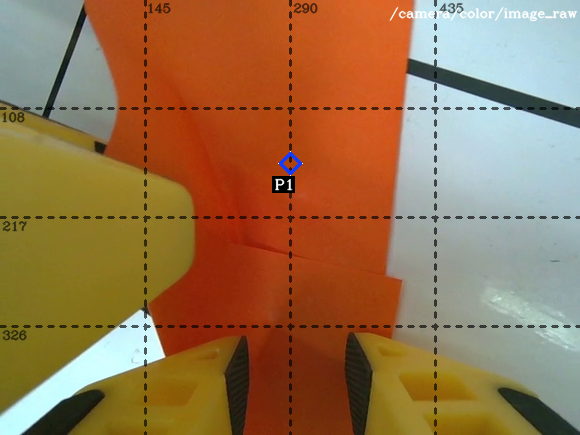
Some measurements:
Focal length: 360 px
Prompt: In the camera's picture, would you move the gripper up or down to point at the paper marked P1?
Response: up

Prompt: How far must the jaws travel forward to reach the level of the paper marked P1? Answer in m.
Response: 0.032 m

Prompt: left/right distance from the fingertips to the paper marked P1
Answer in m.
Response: 0.002 m left

